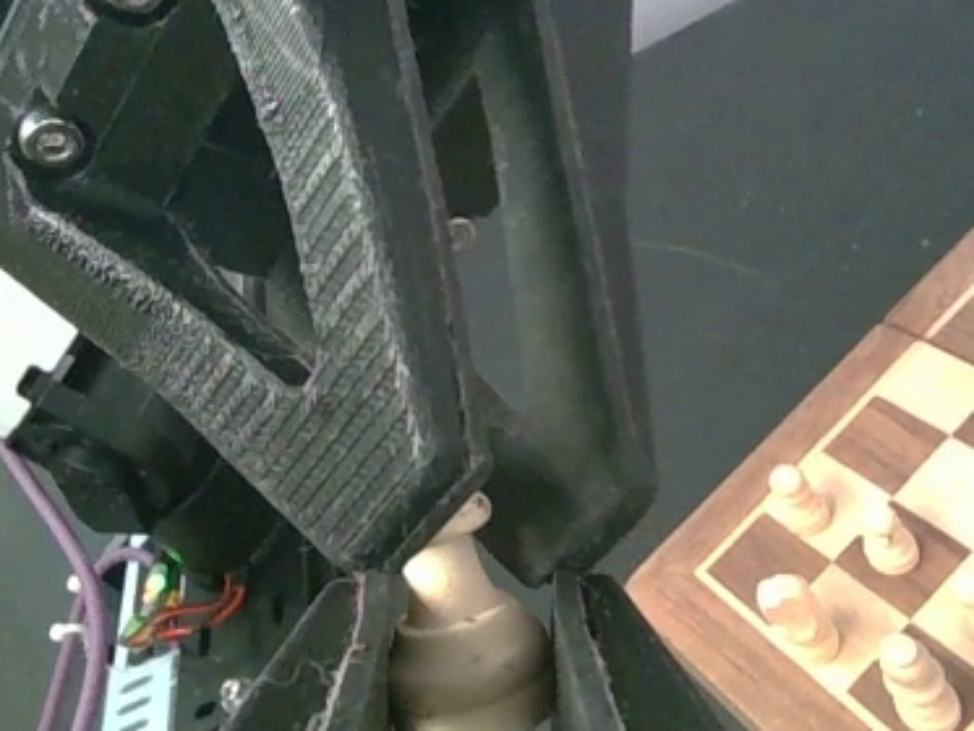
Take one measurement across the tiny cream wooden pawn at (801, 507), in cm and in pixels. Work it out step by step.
Physical size ≈ 2.4 cm
Endpoints: (772, 478), (823, 529)
Size in pixels = √((823 - 772)² + (529 - 478)²) = 72 px
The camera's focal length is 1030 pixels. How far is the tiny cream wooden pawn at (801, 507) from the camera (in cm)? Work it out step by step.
Distance = focal length × physical size / size in pixels = 1030 × 2.4 / 72 = 34.3 cm
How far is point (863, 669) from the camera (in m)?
0.307
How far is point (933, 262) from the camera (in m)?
0.424
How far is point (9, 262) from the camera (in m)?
0.118
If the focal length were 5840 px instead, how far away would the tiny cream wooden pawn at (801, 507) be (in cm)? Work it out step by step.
Distance = focal length × physical size / size in pixels = 5840 × 2.4 / 72 = 194.7 cm
